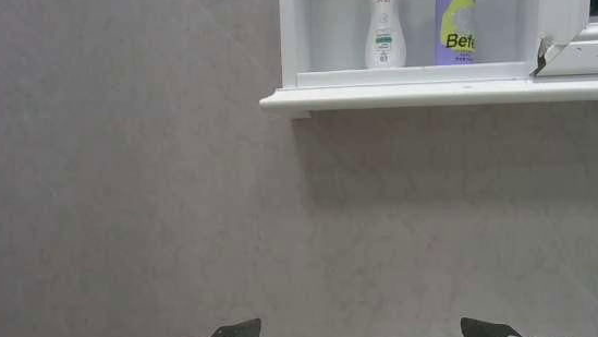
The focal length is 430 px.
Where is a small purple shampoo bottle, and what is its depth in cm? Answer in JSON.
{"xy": [454, 36], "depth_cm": 48.3}
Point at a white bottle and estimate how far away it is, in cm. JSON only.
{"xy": [385, 52], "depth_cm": 50.7}
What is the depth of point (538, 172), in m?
0.563
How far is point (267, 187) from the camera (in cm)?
62.3
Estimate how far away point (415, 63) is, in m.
0.567
